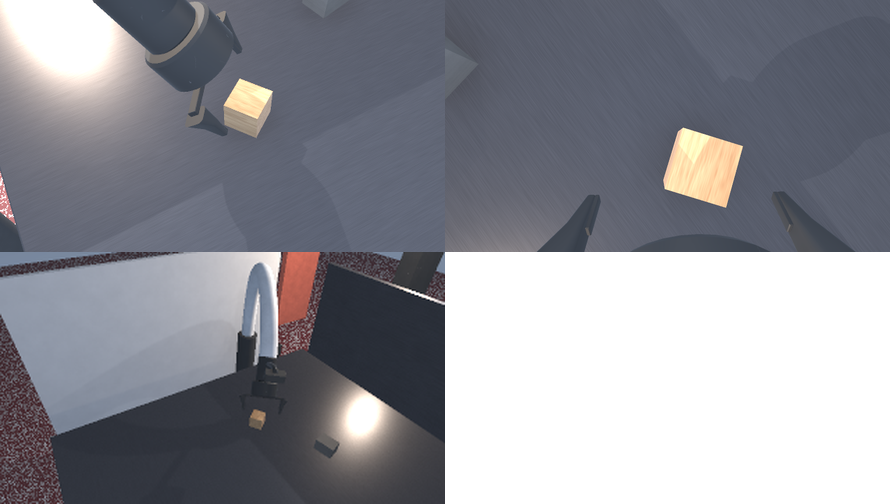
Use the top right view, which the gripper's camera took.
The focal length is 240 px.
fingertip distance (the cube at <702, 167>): 21 mm
